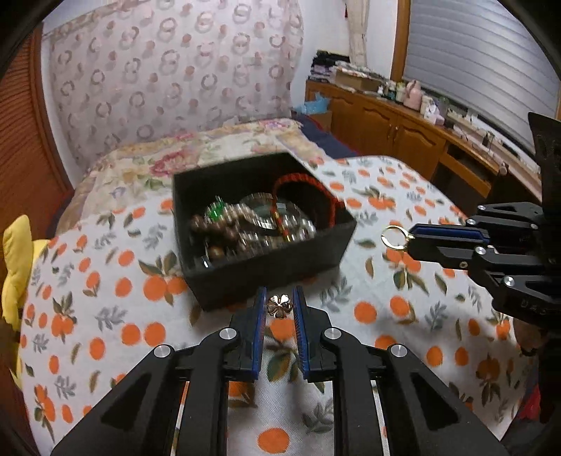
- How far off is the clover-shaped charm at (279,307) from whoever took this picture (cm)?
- Roughly 11.7 centimetres from the viewpoint.
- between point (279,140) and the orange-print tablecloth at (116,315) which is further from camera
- Point (279,140) is farther.
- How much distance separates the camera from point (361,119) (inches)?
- It's about 55.4 inches away.
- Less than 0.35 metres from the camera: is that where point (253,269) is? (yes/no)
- yes
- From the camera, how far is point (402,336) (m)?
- 0.148 metres.
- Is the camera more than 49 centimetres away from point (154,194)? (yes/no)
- yes
